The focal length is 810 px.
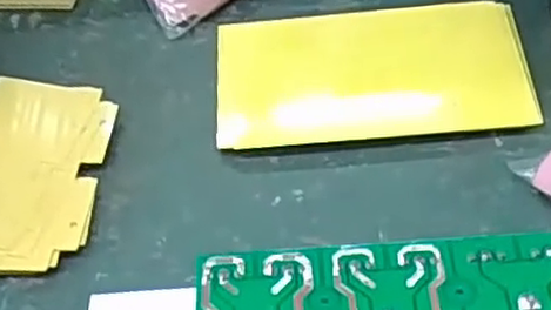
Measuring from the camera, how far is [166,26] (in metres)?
0.511

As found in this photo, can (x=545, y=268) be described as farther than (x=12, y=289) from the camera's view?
No

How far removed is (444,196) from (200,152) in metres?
0.133

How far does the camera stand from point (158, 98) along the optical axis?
1.545 ft

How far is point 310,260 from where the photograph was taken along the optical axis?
28.6 cm

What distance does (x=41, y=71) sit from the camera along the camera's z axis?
49.4cm

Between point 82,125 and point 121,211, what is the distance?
59mm

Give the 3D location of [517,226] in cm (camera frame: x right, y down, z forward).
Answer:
(11.9, 3.5, 39.1)

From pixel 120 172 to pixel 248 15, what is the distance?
0.459 feet

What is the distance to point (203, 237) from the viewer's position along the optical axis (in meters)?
0.406

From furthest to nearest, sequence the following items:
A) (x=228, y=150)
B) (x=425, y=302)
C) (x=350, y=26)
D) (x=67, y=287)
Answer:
(x=350, y=26)
(x=228, y=150)
(x=67, y=287)
(x=425, y=302)

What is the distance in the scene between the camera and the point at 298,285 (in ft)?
0.919

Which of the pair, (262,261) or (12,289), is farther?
(12,289)

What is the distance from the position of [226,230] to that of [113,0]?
207 mm

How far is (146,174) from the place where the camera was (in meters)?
0.435

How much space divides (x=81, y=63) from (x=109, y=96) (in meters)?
0.040

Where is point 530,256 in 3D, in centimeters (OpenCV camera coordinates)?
(9.0, 3.6, 28.1)

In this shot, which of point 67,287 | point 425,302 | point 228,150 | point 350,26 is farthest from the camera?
point 350,26

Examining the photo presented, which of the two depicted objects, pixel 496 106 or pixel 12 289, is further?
pixel 496 106

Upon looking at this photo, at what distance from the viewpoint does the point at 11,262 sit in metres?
0.398

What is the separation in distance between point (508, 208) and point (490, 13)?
0.140 metres

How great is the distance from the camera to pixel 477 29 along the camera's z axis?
0.474 metres

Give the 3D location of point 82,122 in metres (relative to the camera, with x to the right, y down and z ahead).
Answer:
(-0.105, -0.018, 0.449)
